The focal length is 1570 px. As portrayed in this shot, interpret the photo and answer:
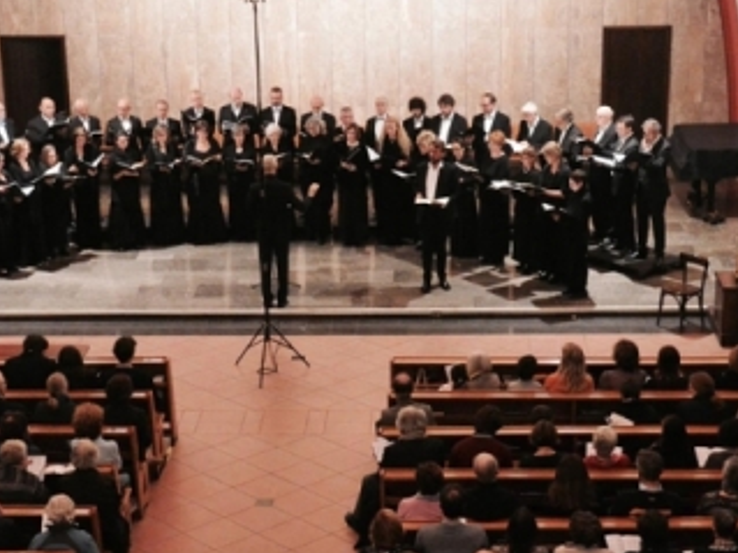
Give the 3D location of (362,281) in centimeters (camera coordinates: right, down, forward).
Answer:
(-8, 5, 1755)

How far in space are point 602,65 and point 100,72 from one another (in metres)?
6.85

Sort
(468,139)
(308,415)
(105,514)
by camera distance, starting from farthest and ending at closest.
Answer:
(468,139), (308,415), (105,514)

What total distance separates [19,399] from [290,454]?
7.45 ft

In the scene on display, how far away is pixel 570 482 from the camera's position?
976cm

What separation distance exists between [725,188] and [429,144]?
5.42 meters

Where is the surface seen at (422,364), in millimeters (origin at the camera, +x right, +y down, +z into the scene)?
(437, 722, 12922)

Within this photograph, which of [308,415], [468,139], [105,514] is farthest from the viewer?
[468,139]

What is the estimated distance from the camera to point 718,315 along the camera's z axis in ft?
51.1

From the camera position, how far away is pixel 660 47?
69.8 feet

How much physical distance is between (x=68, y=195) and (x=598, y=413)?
8.70 m

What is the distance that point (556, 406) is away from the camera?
468 inches

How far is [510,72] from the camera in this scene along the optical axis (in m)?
21.4

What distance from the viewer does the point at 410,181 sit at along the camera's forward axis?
18.4 meters

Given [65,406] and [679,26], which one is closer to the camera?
[65,406]

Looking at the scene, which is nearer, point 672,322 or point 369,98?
point 672,322

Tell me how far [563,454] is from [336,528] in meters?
2.37

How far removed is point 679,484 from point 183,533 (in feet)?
12.2

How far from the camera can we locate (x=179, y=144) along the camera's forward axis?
61.7 ft

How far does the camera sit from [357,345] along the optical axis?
1556 cm

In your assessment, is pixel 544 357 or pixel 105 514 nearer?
pixel 105 514

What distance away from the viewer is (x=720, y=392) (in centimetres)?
1216

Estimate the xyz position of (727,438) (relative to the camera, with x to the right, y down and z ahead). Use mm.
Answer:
(2381, 1076, 10461)
